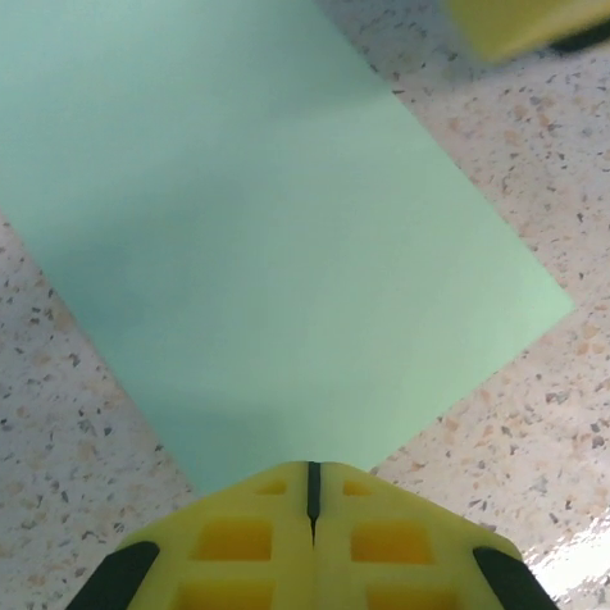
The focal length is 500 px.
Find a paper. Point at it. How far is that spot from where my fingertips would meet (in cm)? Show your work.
Where the fingertips would meet: pixel (315, 490), depth ≈ 9.3 cm
Paper: pixel (287, 274), depth ≈ 13.8 cm
Forward = object depth − fingertip depth = 13.8 − 9.3 = 4.5 cm
Right of the fingertips ≈ -0.7 cm
Down from the fingertips ≈ -4.3 cm
Straight-line distance = √(forward² + right² + down²) = √(4.5² + (-0.7)² + (-4.3)²) = 6.3 cm
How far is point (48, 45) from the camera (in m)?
0.153
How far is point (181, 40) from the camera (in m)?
0.152
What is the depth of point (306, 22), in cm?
15.3
